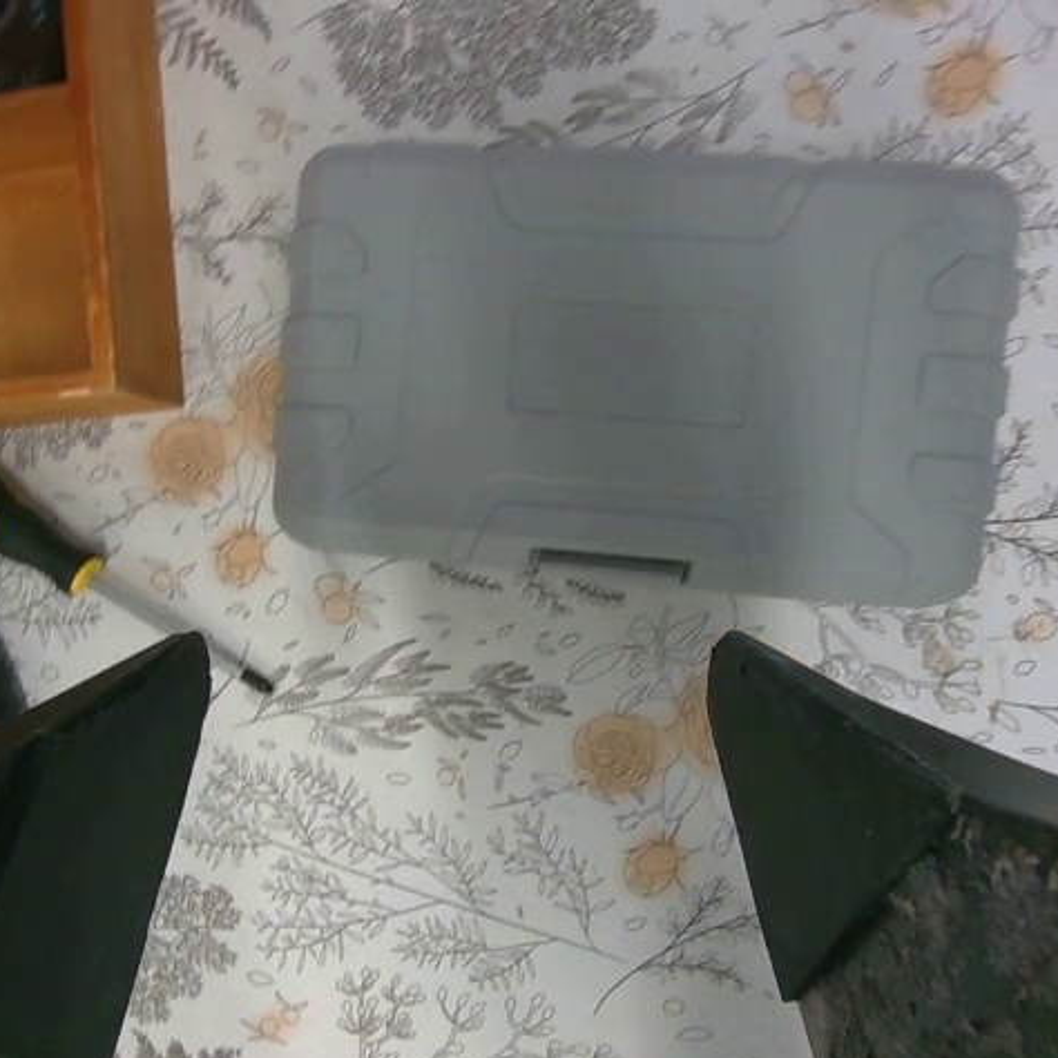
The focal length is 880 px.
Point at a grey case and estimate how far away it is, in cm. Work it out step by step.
Location: (681, 369)
Edge pixels: (284, 336), (1005, 393)
Size in pixels = √((1005 − 284)² + (393 − 336)²) = 723 px
Real size ≈ 19.4 cm
Distance = focal length × real size / size in pixels = 880 × 19.4 / 723 = 23.6 cm
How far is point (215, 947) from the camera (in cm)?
30.8
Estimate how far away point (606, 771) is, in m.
0.288
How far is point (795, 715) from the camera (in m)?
0.110
